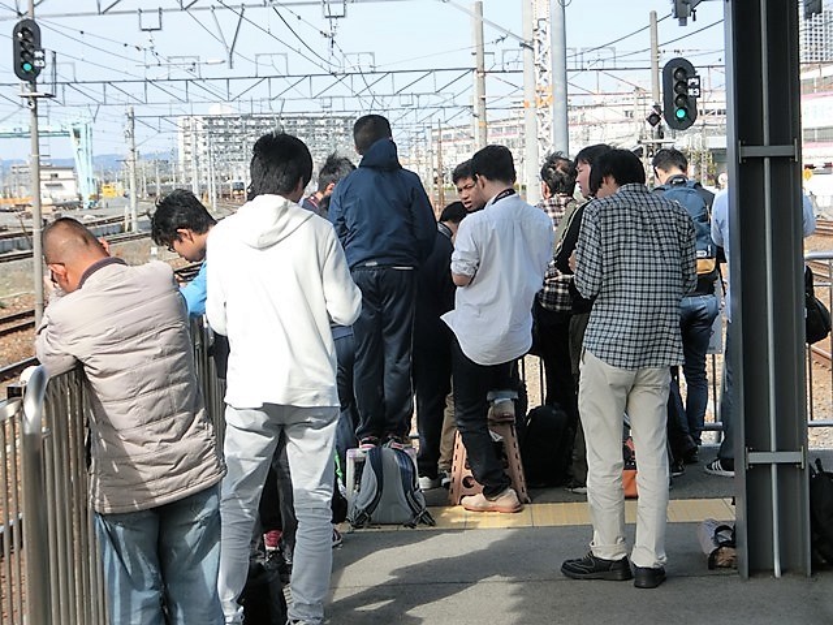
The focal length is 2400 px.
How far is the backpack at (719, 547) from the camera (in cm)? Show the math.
Edges: (714, 519), (714, 570)
Actual size ≈ 23.5 cm
Size in pixels = 570 - 519 = 51 px
Depth = focal length * actual size / size in pixels = 2400 * 23.5 / 51 = 1105.9 cm
